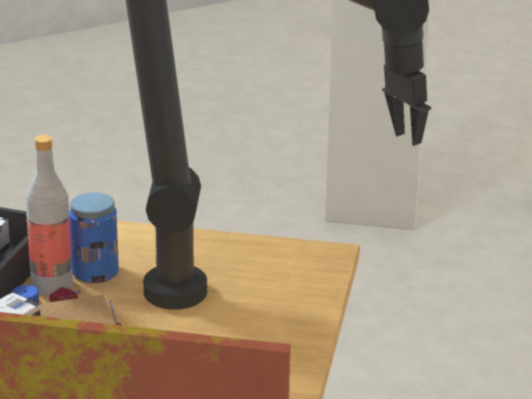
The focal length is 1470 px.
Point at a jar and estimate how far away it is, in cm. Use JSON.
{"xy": [94, 238], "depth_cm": 268.6}
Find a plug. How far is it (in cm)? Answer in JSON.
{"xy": [63, 294], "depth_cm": 265.2}
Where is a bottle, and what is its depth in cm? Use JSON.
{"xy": [48, 224], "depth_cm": 262.5}
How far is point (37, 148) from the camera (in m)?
2.583
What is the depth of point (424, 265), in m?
4.304
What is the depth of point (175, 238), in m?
2.613
